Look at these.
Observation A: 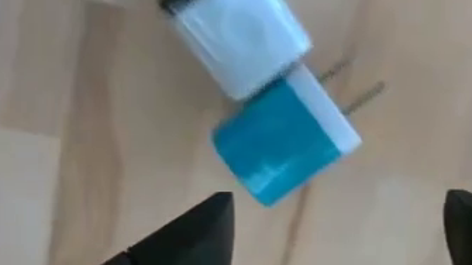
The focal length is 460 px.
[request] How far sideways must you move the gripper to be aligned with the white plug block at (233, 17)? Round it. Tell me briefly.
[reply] Close to 0.03 meters to the left.
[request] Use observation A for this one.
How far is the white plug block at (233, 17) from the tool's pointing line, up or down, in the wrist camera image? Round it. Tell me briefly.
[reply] 0.04 meters up.
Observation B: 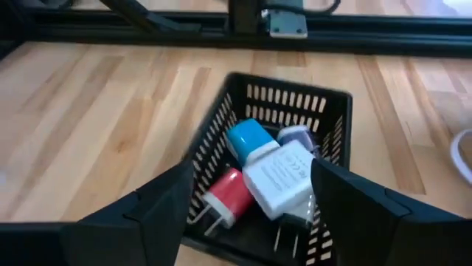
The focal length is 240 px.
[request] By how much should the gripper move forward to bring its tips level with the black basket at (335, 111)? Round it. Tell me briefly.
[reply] 0.11 meters more.
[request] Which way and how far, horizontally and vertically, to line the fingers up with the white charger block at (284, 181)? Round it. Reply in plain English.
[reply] 0.02 meters to the right and 0.04 meters down to line up with the white charger block at (284, 181).
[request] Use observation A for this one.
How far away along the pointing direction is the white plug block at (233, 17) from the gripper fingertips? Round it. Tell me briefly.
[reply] I'd say 0.03 meters.
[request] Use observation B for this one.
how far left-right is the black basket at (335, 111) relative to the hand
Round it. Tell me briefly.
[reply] Just about 0.08 meters to the right.
